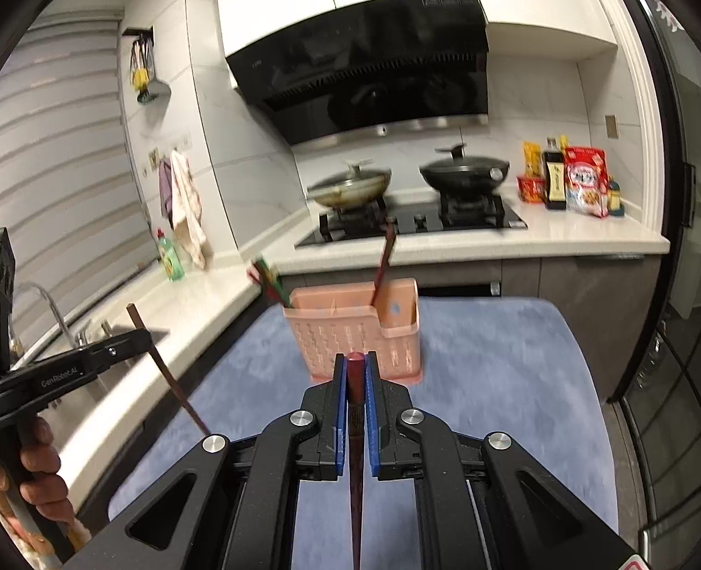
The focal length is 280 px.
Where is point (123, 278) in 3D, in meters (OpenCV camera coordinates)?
(-0.913, -0.035, 0.867)

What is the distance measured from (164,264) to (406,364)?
105.2cm

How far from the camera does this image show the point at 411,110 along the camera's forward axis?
964 millimetres

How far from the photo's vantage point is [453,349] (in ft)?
1.487

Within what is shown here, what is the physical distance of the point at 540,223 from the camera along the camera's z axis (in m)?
0.728

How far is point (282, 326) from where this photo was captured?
0.634 meters

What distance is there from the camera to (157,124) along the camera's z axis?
0.750 m

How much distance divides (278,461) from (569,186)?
1.138m

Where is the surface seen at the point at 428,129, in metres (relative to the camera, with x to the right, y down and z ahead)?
(0.330, -0.667, 1.045)

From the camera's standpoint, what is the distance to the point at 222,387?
478mm

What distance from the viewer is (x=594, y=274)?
60.2cm

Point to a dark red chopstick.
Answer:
(354, 442)

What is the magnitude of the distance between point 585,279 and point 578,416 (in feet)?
1.840

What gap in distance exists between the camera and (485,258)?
0.697m

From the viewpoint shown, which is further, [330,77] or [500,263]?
[330,77]

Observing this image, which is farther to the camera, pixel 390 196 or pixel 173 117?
pixel 390 196

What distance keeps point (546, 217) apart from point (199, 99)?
1221 mm

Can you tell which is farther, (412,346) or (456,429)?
(412,346)
